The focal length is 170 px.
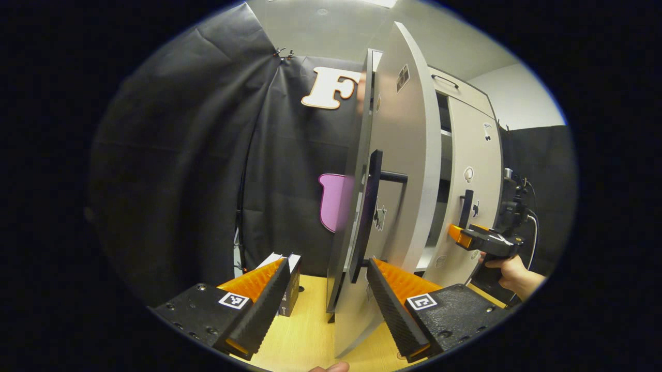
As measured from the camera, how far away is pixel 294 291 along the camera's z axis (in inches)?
18.25

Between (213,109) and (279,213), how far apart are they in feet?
1.686

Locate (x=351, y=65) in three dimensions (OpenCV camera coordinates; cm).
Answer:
(10.6, -70.2, 60.3)

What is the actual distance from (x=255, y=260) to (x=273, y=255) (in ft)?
0.640

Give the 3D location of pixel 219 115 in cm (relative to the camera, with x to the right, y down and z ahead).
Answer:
(-34.0, -25.6, 37.7)

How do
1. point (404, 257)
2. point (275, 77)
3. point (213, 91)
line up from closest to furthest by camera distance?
point (404, 257) < point (213, 91) < point (275, 77)

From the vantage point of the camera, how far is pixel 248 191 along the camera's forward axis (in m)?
0.579

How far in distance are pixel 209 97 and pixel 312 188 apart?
1.761 ft

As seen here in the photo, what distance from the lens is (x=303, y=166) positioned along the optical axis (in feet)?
2.128

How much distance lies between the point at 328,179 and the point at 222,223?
45.4cm

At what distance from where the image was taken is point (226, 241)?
1.672 feet

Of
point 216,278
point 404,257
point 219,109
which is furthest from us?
point 216,278

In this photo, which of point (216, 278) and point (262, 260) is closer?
point (216, 278)

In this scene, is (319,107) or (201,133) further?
(319,107)

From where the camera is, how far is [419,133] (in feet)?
0.378

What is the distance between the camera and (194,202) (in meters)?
0.375

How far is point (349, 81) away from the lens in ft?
2.011

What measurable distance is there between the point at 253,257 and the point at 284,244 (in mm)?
159

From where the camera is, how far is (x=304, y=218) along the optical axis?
2.207 feet

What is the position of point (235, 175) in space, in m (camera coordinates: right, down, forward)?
(-0.335, -0.055, 0.513)

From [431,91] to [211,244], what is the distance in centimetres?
70.5

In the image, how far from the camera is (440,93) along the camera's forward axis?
0.343 metres

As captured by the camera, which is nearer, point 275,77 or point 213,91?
point 213,91
